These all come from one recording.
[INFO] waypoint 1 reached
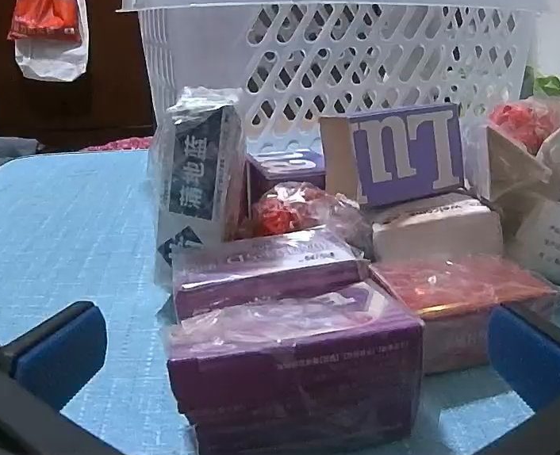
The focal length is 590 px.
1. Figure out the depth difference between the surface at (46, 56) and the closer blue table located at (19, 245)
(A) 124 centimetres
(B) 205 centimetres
B
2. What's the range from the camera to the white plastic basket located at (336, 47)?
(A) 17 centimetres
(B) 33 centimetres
B
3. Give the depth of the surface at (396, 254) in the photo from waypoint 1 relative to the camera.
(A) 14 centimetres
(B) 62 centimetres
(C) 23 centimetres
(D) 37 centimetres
C
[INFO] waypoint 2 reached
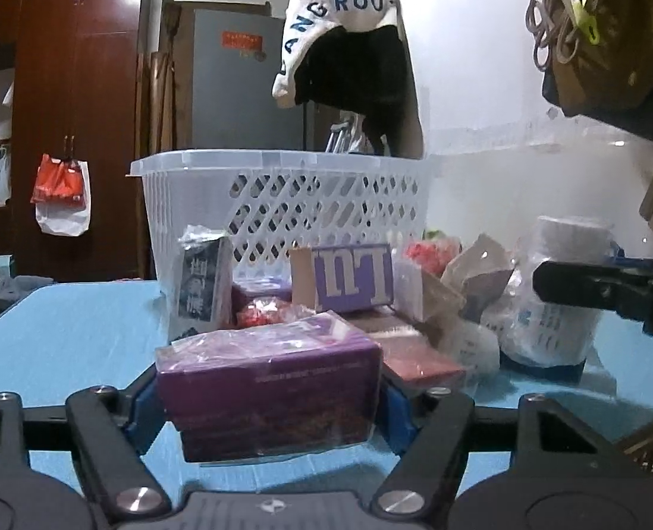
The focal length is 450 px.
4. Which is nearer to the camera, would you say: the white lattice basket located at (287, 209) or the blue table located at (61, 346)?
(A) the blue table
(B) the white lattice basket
A
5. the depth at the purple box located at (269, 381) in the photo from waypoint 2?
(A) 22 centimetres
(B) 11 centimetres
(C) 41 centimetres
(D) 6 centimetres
B
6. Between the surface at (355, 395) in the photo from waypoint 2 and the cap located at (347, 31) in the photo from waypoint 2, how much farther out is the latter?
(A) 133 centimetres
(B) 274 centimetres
A
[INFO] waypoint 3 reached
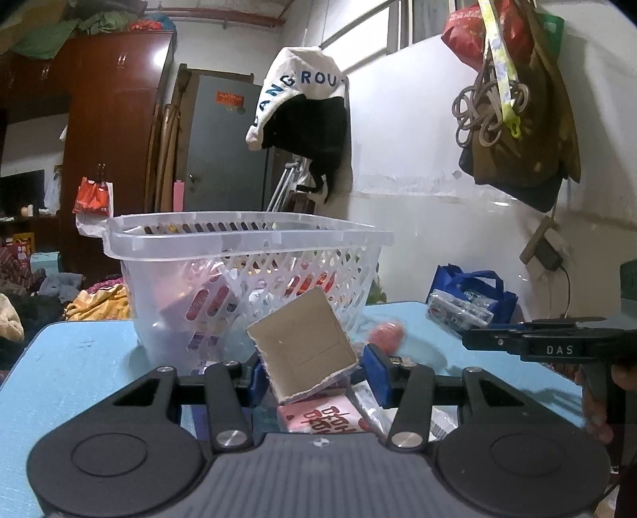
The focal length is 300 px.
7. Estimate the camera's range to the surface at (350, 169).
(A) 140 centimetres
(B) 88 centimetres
A
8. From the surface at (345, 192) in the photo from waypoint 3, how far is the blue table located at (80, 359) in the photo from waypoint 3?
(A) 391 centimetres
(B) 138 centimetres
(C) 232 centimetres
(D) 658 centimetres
B
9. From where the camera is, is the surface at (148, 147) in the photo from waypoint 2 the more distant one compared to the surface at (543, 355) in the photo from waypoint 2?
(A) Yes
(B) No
A
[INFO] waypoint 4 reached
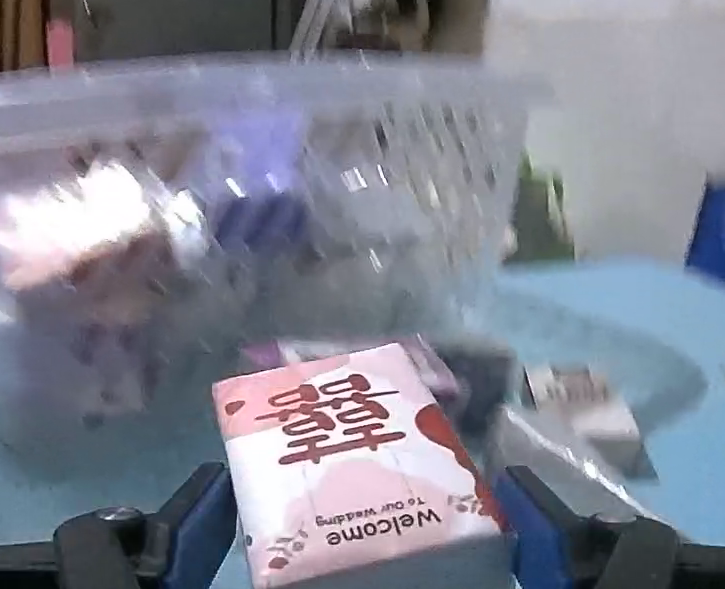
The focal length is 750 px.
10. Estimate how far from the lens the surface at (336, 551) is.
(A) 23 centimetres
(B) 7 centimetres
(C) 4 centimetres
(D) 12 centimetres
D
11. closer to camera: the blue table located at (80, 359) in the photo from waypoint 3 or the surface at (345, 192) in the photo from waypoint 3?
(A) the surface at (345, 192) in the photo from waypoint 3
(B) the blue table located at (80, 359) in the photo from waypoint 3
B
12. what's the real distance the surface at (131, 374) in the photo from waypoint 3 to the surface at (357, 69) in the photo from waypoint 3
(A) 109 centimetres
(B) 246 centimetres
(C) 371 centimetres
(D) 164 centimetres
D
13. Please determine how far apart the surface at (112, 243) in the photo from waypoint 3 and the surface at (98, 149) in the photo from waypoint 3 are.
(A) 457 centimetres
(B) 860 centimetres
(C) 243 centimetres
C
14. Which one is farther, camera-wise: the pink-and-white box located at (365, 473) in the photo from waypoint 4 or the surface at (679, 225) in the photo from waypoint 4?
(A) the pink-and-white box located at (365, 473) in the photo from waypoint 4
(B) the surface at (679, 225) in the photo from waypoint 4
B
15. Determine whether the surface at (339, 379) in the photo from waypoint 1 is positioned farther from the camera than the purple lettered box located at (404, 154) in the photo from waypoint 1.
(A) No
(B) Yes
A
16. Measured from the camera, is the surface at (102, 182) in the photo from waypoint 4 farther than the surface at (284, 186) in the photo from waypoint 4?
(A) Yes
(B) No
B
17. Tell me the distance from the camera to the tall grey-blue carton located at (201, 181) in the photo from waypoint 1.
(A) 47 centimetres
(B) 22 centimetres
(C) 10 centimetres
B
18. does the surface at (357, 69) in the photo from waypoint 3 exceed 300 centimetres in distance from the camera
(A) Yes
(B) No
B
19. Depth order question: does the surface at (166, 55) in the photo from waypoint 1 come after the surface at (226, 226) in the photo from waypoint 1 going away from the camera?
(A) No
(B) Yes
B
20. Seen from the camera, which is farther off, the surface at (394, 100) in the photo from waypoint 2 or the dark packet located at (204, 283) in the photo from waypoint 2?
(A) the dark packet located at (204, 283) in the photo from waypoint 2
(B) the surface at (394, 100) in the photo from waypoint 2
B
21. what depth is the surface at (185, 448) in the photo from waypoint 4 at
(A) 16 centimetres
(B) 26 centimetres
B
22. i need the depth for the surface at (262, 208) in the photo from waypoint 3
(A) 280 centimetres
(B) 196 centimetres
A
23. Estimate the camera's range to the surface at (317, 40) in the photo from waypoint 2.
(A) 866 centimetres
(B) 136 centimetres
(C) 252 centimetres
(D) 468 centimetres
B
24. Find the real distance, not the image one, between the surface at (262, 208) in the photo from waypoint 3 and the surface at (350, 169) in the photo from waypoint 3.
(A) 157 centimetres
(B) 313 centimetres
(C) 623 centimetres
A
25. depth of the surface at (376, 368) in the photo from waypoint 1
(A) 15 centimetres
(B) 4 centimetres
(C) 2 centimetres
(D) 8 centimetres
A
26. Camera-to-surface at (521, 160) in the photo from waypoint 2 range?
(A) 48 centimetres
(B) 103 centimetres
B
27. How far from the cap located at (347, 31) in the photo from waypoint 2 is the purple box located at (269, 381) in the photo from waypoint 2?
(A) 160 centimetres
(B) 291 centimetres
A
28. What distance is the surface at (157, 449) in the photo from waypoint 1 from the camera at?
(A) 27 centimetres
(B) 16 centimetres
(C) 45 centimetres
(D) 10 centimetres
B
